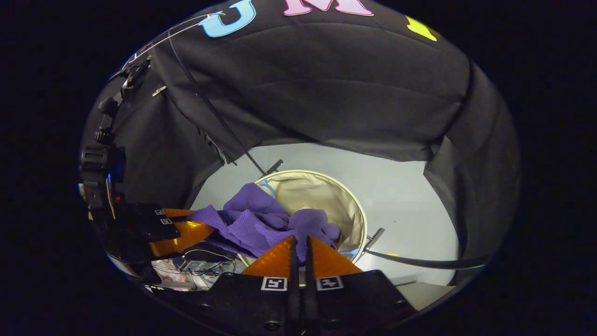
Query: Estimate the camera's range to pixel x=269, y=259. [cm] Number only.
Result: 10
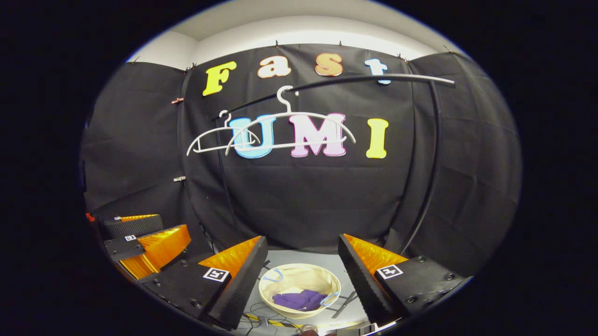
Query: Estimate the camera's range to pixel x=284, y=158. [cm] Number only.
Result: 94
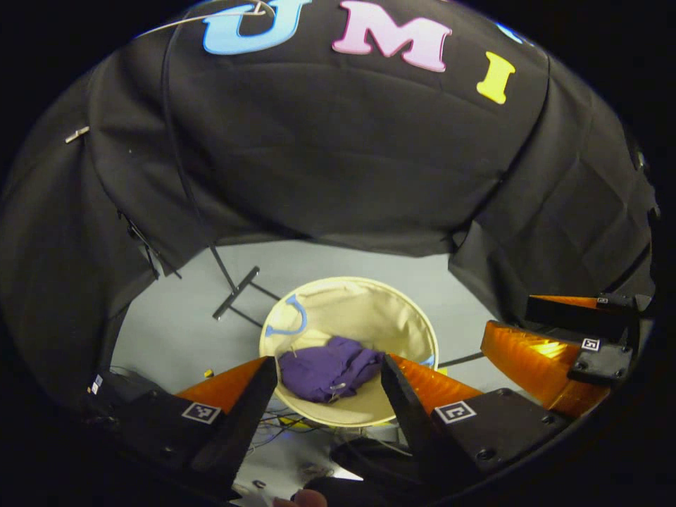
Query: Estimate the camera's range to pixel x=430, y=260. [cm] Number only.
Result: 116
